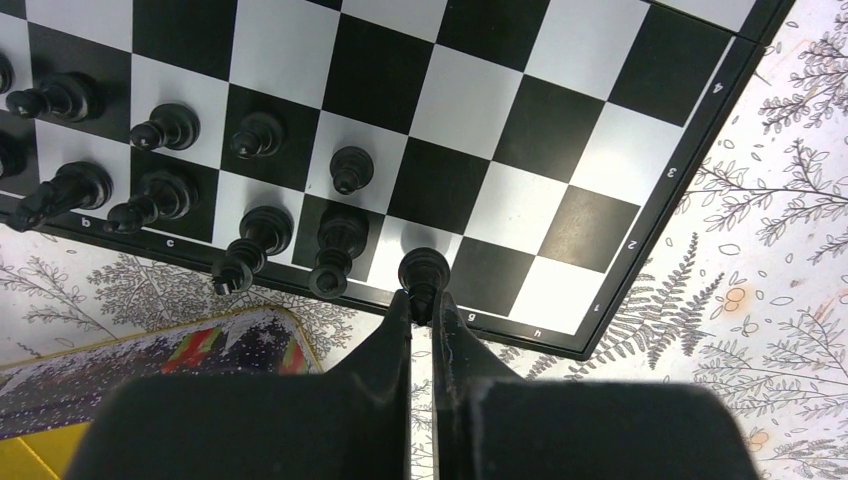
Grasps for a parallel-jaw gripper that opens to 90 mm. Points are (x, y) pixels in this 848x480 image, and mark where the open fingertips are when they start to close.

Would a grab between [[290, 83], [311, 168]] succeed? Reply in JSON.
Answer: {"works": false, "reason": "slips"}

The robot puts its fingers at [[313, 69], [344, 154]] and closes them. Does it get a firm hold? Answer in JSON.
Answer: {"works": false, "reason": "misses"}

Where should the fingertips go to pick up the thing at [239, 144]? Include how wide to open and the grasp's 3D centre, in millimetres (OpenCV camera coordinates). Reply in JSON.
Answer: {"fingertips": [[220, 150], [304, 118]], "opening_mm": 32, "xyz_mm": [-57, -38, 148]}

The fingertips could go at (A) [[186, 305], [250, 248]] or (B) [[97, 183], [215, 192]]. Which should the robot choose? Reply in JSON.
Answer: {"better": "B", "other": "misses"}

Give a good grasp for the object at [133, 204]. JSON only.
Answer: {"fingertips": [[129, 169], [195, 218]]}

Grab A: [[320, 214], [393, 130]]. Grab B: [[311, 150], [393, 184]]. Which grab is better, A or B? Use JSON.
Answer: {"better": "B", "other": "blocked"}

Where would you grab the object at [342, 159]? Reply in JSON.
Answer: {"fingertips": [[309, 153], [393, 184]]}

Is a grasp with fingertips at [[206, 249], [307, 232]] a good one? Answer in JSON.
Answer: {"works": true}

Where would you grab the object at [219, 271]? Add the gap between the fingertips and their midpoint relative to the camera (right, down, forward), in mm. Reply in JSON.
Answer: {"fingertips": [[233, 213], [280, 267]], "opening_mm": 25, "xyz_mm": [-61, -1, 155]}

